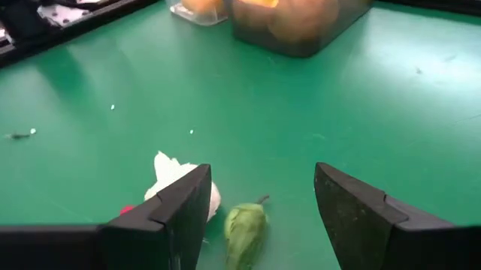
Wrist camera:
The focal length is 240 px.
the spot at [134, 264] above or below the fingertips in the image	Below.
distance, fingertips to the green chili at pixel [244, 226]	4.6 cm.
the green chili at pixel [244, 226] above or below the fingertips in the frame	Below.
